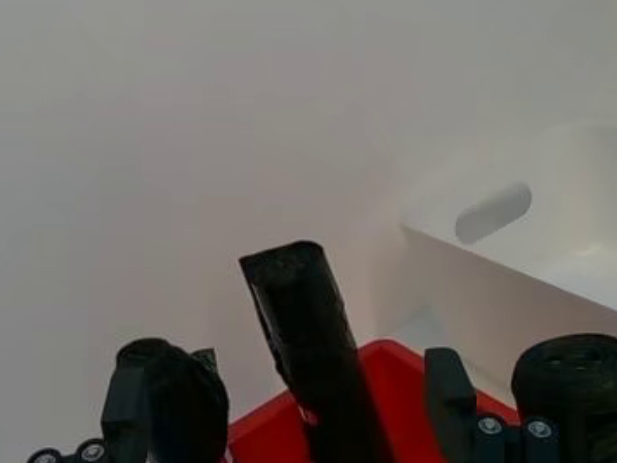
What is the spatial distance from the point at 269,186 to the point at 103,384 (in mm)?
177

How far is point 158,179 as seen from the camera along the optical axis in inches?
17.78

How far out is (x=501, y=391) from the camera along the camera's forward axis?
1.629 feet

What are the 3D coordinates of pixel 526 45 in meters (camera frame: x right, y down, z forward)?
(0.191, -0.163, 0.600)

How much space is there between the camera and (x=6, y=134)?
39.5 centimetres

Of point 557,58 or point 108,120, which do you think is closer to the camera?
point 108,120

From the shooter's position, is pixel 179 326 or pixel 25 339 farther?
pixel 179 326

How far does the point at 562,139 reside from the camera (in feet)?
1.956

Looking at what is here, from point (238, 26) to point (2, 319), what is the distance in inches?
9.62

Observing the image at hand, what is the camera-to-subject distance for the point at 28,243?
16.37 inches

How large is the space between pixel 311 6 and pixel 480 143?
206 mm

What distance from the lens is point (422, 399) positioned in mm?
429

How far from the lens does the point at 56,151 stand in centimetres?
41.2

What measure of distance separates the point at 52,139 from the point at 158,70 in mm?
82

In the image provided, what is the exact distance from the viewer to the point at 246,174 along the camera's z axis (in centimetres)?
48.5

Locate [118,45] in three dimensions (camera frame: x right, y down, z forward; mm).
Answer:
(-121, -118, 418)

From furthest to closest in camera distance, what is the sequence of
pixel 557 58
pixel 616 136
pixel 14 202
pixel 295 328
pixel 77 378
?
1. pixel 557 58
2. pixel 616 136
3. pixel 77 378
4. pixel 14 202
5. pixel 295 328

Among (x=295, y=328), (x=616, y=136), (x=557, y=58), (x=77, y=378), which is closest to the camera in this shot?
(x=295, y=328)

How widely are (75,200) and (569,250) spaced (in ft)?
1.354

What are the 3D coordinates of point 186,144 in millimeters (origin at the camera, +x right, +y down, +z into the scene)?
(-83, -59, 457)

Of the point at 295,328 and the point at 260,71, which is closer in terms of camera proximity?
the point at 295,328

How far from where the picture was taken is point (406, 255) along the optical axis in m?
0.580
